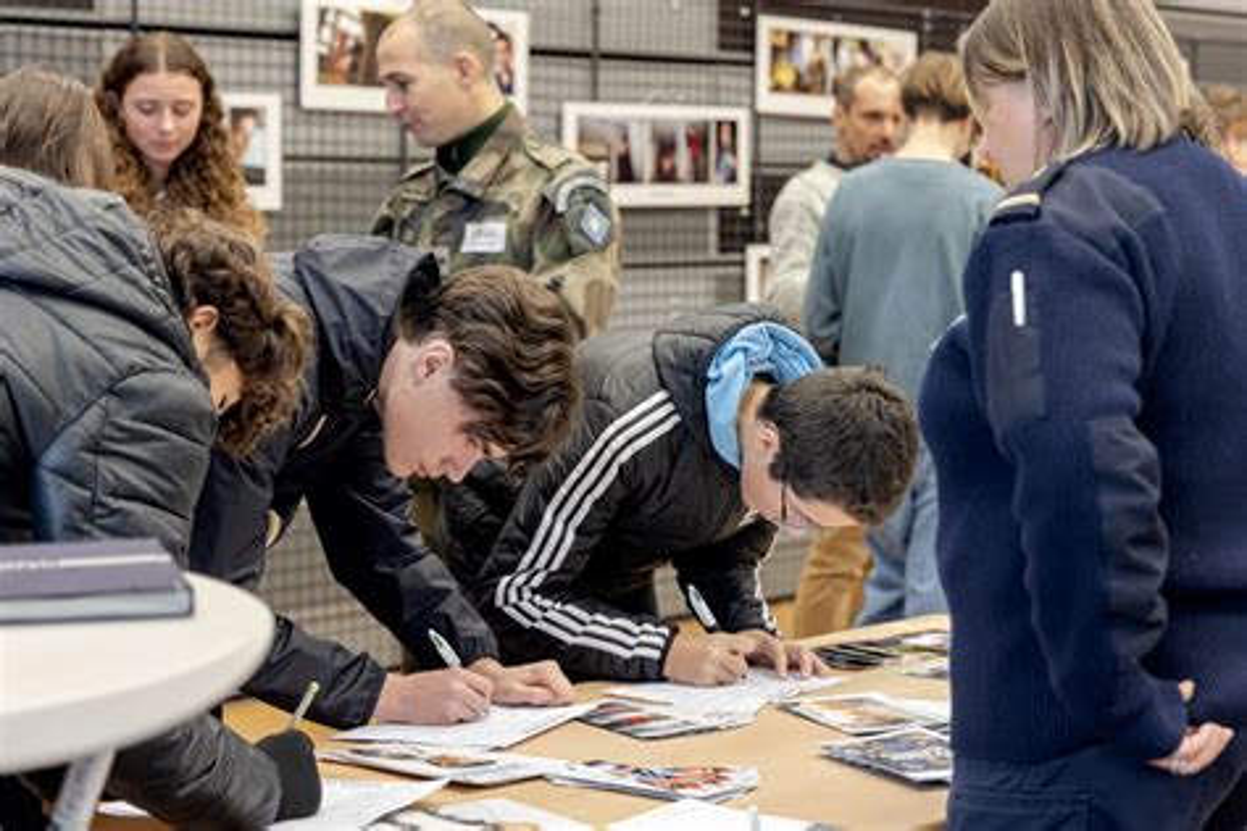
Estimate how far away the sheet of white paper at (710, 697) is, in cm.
274.8
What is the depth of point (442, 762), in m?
2.324
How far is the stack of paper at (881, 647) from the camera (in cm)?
306.4
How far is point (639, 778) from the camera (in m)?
2.266
